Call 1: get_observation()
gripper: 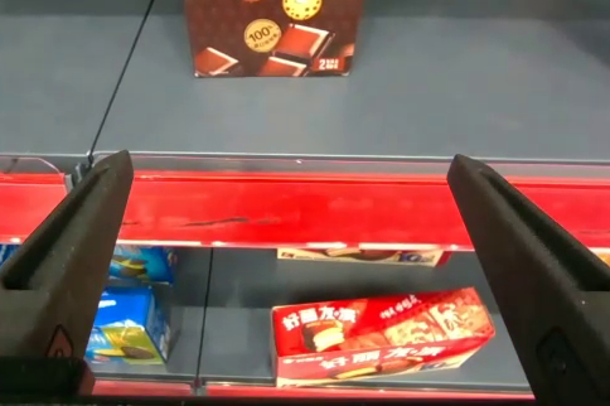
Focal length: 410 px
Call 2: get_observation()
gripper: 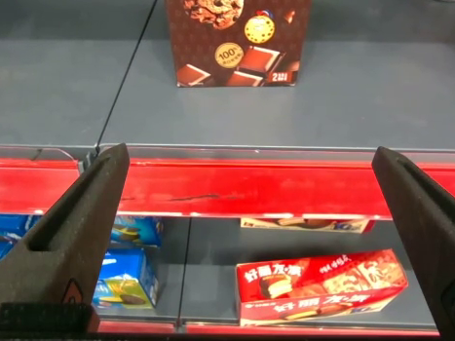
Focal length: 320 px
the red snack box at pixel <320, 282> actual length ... 0.250 metres
